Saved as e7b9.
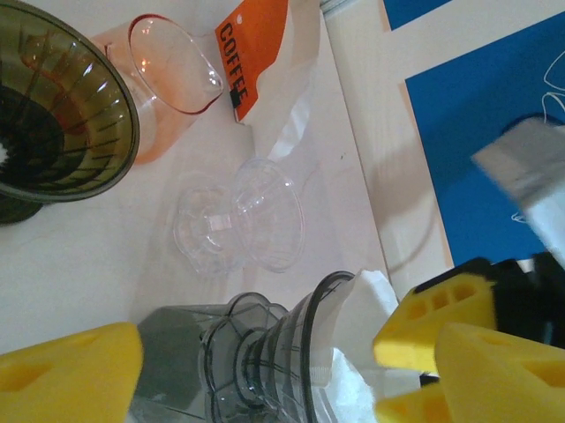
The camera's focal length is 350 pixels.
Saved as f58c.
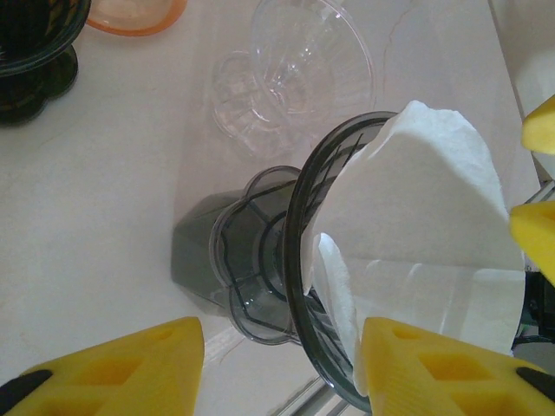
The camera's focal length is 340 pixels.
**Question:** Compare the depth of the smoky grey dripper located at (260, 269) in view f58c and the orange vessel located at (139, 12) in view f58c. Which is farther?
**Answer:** The orange vessel

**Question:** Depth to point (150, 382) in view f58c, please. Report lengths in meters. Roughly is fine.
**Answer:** About 0.06 m

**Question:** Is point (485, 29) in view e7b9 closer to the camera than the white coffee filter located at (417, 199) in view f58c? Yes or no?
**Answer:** No

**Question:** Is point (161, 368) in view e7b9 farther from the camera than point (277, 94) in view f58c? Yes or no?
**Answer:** No

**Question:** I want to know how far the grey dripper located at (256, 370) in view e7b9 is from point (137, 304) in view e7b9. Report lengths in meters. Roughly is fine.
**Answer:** About 0.13 m

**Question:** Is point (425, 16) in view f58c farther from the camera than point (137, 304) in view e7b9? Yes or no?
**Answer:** Yes

